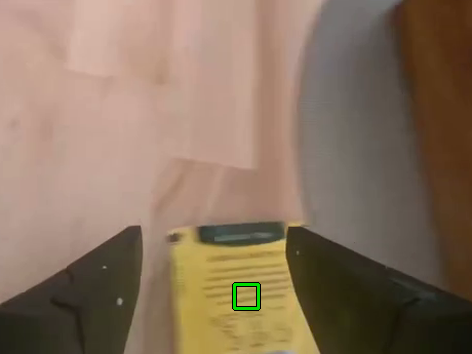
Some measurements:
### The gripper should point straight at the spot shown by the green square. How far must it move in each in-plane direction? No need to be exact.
right 0.01 metres, then down 0.04 metres

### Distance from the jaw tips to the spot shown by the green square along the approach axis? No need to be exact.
0.02 metres

